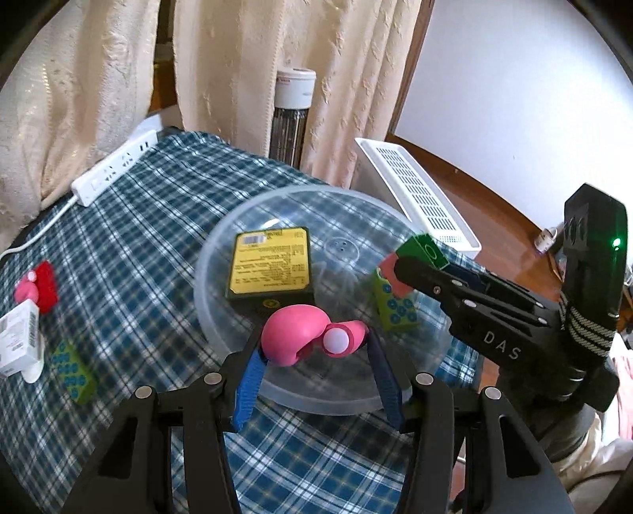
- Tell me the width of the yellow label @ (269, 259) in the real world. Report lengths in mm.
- Roughly 60 mm.
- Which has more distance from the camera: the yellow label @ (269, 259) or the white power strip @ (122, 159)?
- The white power strip.
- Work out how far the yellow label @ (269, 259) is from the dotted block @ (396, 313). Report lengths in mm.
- Roughly 116 mm.
